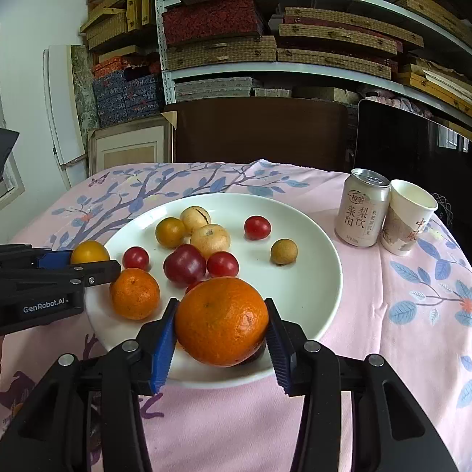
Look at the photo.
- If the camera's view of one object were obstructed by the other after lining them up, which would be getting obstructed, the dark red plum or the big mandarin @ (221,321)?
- the dark red plum
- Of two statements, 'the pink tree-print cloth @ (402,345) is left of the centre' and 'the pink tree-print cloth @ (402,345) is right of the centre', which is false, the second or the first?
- the first
